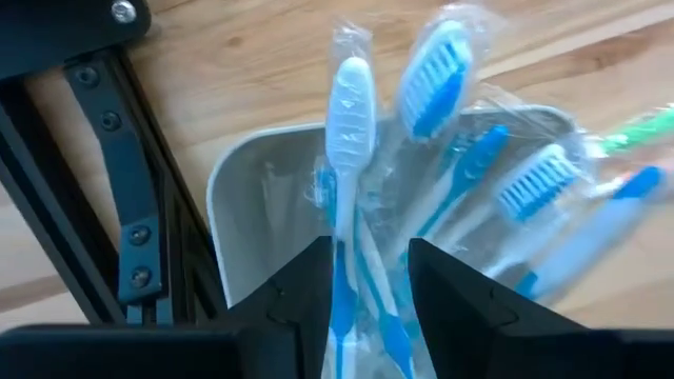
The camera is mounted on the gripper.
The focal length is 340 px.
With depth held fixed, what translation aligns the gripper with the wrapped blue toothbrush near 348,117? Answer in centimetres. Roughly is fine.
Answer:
Left: 1 cm, up: 4 cm.
